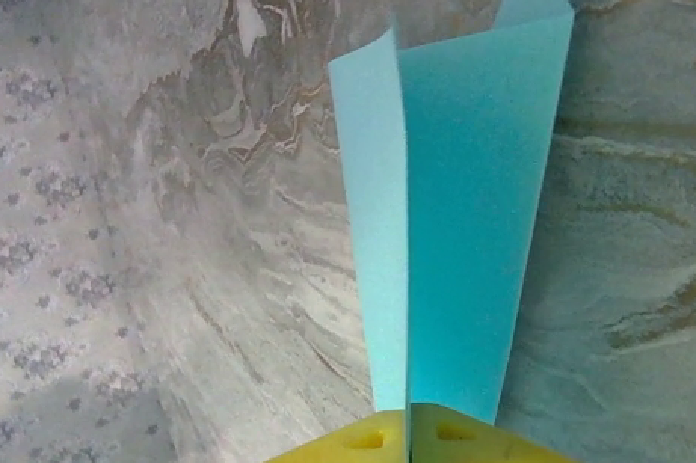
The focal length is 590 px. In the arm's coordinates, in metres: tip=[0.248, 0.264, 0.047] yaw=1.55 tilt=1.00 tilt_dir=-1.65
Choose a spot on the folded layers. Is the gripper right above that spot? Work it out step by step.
Folded layers: pixel (462, 229)
Where the gripper would land: (550, 368)
Error right in the picture ≈ -0.021 m
Error up in the picture ≈ 0.022 m
Picture right, in the arm's axes = (cos(yaw), sin(yaw)) = (cos(1.55), sin(1.55)) = (0.021, 1.000)
Picture up, in the arm's axes = (-sin(yaw), cos(yaw)) = (-1.000, 0.021)
Move = error right × picture right + error up × picture up = -0.021 × (0.021, 1.000) + 0.022 × (-1.000, 0.021) = (-0.022, -0.021) m
New position = tip + move = (0.248, 0.264) + (-0.022, -0.021) = (0.226, 0.243) m
Distance to move = √((-0.022)² + (-0.021)²) = 0.030 m
Lined up (within 0.02 m)? 0.030 ≥ 0.02, so no
